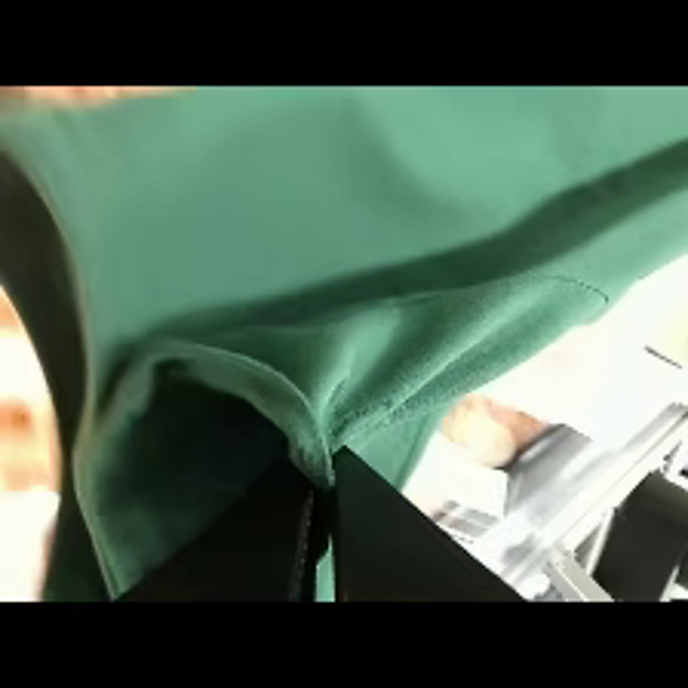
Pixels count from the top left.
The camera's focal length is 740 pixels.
**Question:** How far is the spot at pixel x=652, y=422 from where the picture was taken? (Unit: centimeters) Format: JSON
**Answer:** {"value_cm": 73.9}

**Question:** Of the spot at pixel x=637, y=532 and the spot at pixel x=560, y=578, which has the smaller depth? Format: JSON
**Answer:** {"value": "spot at pixel x=560, y=578"}

**Question:** Work out how far the spot at pixel x=652, y=453 is from the camera's viewpoint. (Unit: centimeters) Format: JSON
**Answer:** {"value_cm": 76.8}

